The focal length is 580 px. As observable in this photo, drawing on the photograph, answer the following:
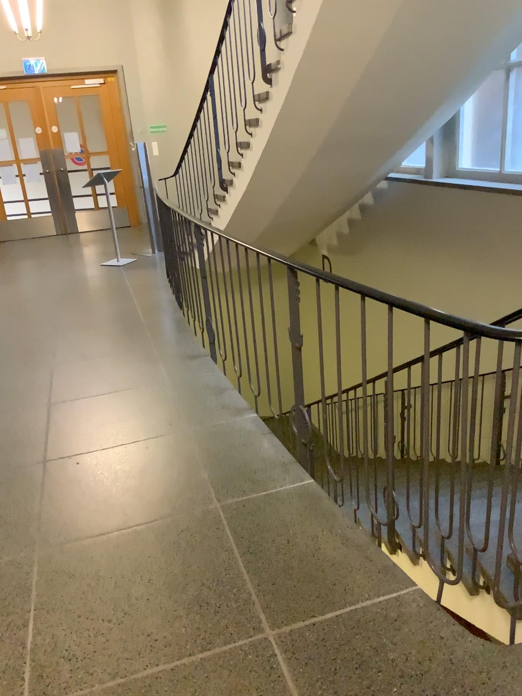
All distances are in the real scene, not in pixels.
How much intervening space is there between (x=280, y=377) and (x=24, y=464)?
1.28 m

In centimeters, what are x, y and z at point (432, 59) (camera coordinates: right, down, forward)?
(106, -173, 355)

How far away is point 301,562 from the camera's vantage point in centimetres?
197

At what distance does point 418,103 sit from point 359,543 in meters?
3.18

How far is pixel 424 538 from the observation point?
7.20ft

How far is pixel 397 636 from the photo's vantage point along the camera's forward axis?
1.65 meters

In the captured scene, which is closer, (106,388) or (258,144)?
(106,388)

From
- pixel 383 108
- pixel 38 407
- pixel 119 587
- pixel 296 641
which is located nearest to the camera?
pixel 296 641

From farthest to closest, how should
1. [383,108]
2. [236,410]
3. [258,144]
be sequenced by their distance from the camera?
[258,144] > [383,108] > [236,410]

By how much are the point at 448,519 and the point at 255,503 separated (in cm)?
74

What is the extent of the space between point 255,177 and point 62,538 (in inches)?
141

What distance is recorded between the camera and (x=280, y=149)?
4.51m

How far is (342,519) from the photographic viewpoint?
216 centimetres

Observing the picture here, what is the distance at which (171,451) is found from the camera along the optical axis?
2.75 m

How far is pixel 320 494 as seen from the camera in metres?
2.33

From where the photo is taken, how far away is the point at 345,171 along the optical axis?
4871 mm

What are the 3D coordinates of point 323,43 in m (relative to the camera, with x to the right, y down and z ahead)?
(0.37, -1.71, 3.33)

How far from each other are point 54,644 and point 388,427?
1.47 meters

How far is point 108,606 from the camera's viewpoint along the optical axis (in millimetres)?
1849

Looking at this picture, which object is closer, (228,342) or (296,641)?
(296,641)

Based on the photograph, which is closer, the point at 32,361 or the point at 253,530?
the point at 253,530

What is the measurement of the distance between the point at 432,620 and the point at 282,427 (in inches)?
50.8

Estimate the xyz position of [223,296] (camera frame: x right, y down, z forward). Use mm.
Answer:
(-207, -248, 3246)
